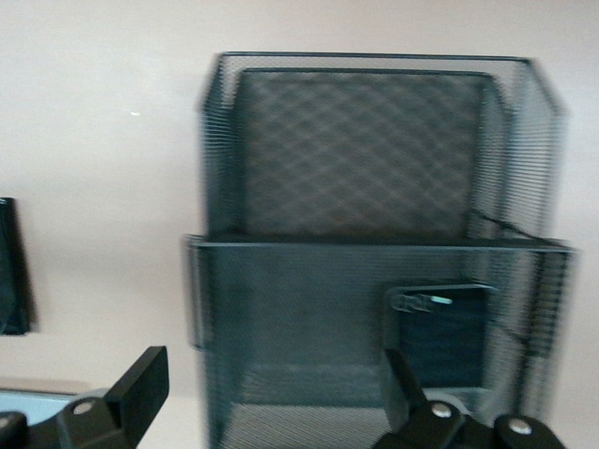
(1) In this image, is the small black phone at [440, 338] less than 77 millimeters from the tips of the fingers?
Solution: Nope.
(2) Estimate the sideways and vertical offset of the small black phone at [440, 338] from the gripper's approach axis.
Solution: Right: 111 millimeters, then down: 31 millimeters.
